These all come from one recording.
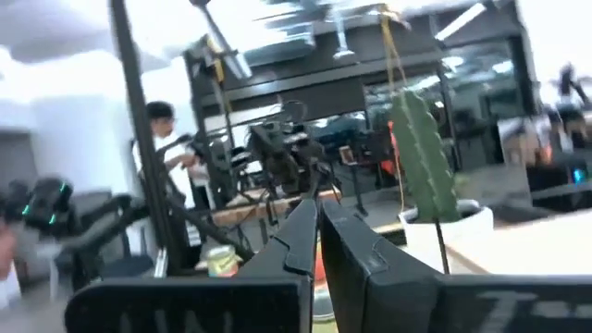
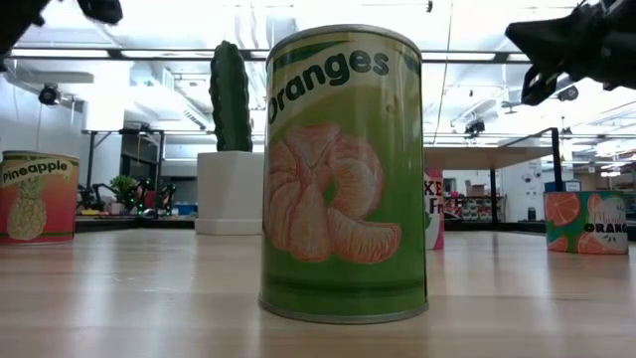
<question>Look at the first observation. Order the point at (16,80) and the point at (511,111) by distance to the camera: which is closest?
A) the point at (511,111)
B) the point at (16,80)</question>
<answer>B) the point at (16,80)</answer>
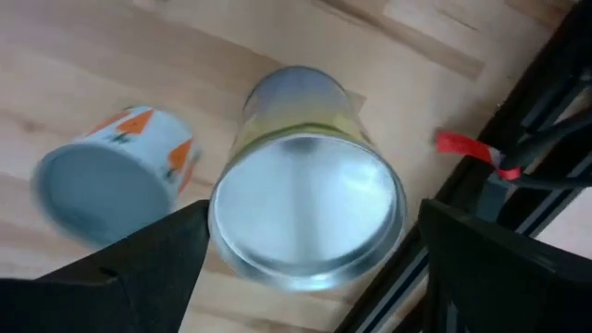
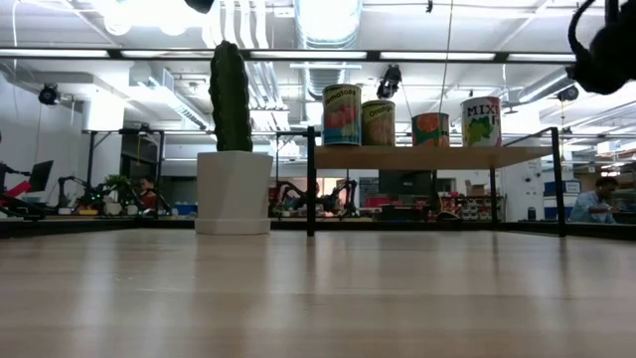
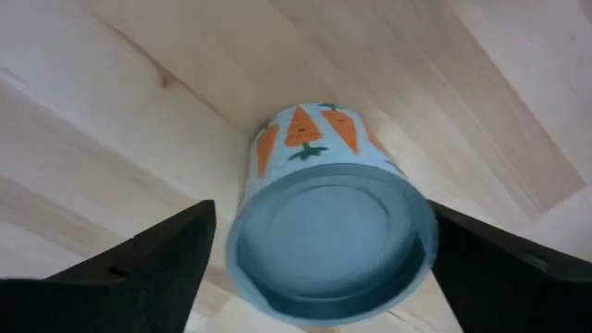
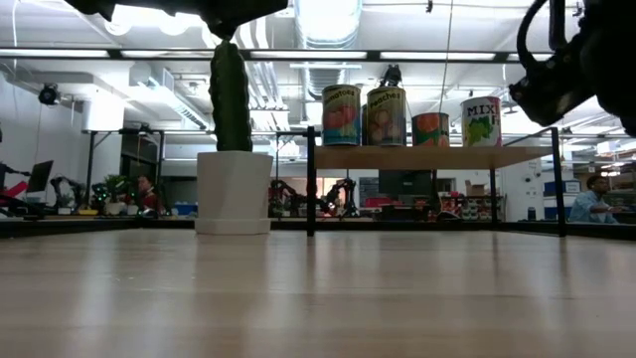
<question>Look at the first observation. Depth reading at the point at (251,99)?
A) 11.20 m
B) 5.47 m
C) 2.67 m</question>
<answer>B) 5.47 m</answer>
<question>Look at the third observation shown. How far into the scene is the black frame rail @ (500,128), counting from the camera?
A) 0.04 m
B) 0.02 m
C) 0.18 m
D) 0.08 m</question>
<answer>C) 0.18 m</answer>
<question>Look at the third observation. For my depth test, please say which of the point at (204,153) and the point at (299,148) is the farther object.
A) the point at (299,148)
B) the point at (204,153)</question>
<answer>B) the point at (204,153)</answer>
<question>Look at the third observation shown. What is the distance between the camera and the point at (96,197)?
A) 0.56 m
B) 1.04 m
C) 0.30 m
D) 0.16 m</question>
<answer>D) 0.16 m</answer>
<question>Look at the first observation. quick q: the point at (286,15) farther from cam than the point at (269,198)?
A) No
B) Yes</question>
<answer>B) Yes</answer>
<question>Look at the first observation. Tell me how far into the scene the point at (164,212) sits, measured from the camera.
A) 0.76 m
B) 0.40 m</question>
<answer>A) 0.76 m</answer>
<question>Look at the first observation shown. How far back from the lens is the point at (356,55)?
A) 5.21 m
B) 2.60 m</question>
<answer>A) 5.21 m</answer>
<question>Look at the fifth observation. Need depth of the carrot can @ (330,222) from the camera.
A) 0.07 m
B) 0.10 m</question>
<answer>B) 0.10 m</answer>
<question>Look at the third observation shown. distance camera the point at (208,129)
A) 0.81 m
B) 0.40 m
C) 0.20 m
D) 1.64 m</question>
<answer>C) 0.20 m</answer>
